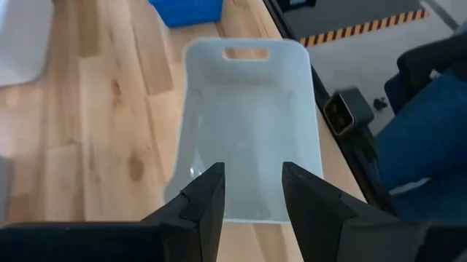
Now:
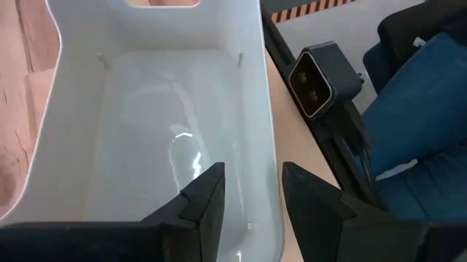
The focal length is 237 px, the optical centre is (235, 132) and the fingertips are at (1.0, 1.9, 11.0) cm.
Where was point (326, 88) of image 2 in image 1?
[350, 116]
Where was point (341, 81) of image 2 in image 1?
[360, 113]
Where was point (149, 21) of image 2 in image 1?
[233, 67]
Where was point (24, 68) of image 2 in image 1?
[144, 92]
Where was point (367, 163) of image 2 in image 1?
[377, 169]
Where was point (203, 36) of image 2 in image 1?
[266, 76]
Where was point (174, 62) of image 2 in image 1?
[243, 92]
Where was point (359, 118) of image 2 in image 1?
[372, 138]
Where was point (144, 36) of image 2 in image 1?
[227, 75]
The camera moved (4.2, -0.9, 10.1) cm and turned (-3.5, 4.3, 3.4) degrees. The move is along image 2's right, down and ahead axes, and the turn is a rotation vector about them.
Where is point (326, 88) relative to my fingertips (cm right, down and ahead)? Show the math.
Match in image 1: (350, 116)
Lens distortion: small
With the camera's turn undone = (350, 116) rotated by (3.5, -4.3, -3.4) degrees = (328, 96)
Disparity in y = 96 - 88 = 8 px, too small to triangulate
Depth ~ 16.9 cm
Right of the camera = (x - centre x) * depth / focal length = (326 - 235) * 16.9 / 237 = 6.5 cm
Down from the camera = (y - centre y) * depth / focal length = (88 - 132) * 16.9 / 237 = -3.1 cm
From the fingertips = (right, down, depth) - fingertips = (6.5, -3.1, 16.9) - (1.0, 1.9, 11.0) = (5.5, -5.0, 5.9) cm
Between the fingers? no
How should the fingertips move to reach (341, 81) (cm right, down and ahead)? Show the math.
Match in image 1: (360, 113)
Lens distortion: small, but the shift is too small to rely on once the turn is undone
Depth ~ 16.5 cm
Right of the camera = (x - centre x) * depth / focal length = (341 - 235) * 16.5 / 237 = 7.4 cm
Down from the camera = (y - centre y) * depth / focal length = (81 - 132) * 16.5 / 237 = -3.6 cm
From the fingertips = (right, down, depth) - fingertips = (7.4, -3.6, 16.5) - (1.0, 1.9, 11.0) = (6.4, -5.5, 5.5) cm
Between the fingers? no
